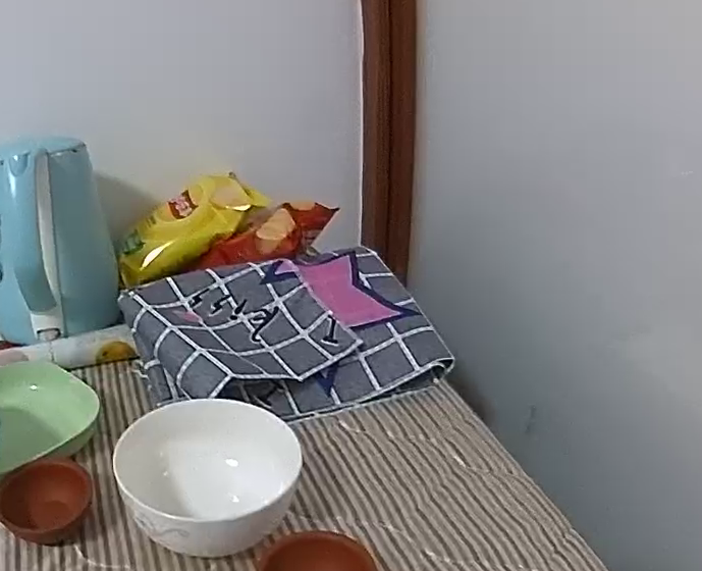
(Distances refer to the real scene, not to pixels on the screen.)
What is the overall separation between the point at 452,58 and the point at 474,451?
43.9cm

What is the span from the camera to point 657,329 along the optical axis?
483 millimetres

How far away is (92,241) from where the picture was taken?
59.2 cm

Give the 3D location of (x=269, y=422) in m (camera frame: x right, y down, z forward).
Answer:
(-0.055, 0.094, 0.421)

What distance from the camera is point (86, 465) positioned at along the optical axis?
437 millimetres

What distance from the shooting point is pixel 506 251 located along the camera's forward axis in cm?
66.7

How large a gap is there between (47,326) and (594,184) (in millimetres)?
533

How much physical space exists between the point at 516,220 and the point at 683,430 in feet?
0.903

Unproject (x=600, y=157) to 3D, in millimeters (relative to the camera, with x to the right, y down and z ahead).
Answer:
(223, -118, 518)

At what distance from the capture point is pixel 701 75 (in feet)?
1.316

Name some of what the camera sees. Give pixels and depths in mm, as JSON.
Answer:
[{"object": "white bowl", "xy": [209, 475], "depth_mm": 412}, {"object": "green plate", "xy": [38, 411], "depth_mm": 490}]

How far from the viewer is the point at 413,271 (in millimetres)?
859

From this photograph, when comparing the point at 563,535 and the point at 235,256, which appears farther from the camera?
the point at 235,256

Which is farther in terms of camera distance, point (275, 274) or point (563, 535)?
point (275, 274)

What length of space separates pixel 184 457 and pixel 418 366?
228mm

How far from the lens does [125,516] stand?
1.297ft

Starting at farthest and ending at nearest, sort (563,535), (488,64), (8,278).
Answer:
1. (488,64)
2. (8,278)
3. (563,535)

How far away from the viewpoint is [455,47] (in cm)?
67.9
